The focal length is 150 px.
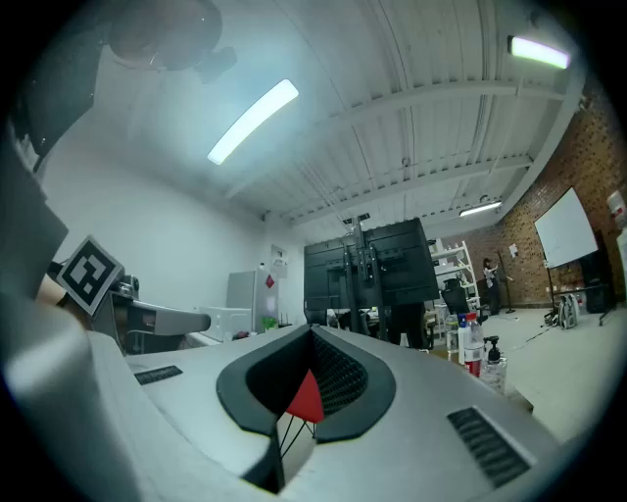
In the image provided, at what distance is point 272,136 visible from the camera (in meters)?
1.672

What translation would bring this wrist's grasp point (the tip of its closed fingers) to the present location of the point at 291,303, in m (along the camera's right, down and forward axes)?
(-0.427, 1.052, 2.912)

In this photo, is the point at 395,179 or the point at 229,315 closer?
the point at 229,315

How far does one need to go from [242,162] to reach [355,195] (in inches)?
86.67

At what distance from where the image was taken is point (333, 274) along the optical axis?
1.496m

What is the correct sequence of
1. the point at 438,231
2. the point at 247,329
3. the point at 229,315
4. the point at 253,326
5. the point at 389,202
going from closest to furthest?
the point at 229,315
the point at 247,329
the point at 253,326
the point at 389,202
the point at 438,231

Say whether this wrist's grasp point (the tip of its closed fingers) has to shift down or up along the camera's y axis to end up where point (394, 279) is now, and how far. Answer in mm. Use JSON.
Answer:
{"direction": "down", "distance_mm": 195}

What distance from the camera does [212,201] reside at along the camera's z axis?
2.203 m

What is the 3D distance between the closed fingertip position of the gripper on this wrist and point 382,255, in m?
1.259

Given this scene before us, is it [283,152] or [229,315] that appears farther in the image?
[283,152]

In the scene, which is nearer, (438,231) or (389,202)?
(389,202)

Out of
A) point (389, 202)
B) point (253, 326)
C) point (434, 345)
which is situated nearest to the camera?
point (253, 326)

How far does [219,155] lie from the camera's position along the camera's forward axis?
55.79 inches

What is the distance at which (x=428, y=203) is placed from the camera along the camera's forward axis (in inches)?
122.16

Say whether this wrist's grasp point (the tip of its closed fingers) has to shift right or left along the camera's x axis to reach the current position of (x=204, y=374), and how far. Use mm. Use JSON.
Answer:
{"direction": "left", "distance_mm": 44}

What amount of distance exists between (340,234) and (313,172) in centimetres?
249.3

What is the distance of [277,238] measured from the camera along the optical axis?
318.4 centimetres

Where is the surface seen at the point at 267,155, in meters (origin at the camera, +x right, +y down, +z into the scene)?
(-0.653, -1.417, 1.938)

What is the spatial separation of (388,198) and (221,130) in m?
3.272

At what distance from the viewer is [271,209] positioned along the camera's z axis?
319.6cm

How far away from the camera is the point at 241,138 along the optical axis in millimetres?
1286

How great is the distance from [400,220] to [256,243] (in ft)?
12.528

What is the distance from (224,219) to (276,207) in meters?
1.158

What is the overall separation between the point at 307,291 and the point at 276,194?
6.761ft

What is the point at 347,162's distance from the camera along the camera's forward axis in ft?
7.093

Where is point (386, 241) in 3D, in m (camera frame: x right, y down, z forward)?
(0.700, -0.088, 1.313)

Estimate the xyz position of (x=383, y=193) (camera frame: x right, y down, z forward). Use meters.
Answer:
(1.408, -1.131, 2.662)
